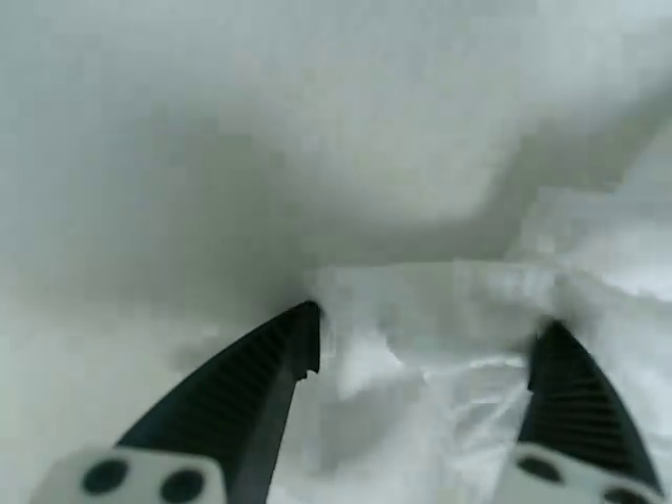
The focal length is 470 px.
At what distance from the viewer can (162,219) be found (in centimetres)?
10.5

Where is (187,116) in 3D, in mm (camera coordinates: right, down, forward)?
(-32, -27, 96)

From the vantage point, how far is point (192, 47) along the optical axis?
0.298 ft

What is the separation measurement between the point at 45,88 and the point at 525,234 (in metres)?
0.111

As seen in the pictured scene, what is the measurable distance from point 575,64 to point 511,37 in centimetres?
1.6

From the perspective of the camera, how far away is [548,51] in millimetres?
99

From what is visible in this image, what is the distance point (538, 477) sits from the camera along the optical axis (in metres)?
0.074

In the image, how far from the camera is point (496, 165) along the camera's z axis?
10.7 centimetres

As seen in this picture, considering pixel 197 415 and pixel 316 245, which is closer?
pixel 197 415

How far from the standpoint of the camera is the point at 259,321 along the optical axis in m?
0.116

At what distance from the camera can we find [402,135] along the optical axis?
102mm

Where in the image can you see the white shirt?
(441, 420)

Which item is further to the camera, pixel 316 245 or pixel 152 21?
pixel 316 245

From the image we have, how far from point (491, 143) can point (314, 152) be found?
39mm

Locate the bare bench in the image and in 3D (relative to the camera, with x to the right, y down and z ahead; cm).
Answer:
(158, 158), at (-3.9, -2.0, 9.9)

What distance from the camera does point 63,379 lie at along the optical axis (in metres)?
0.118

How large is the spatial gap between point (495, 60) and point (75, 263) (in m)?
0.102

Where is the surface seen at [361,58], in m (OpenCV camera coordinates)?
(0.003, -0.039, 0.096)
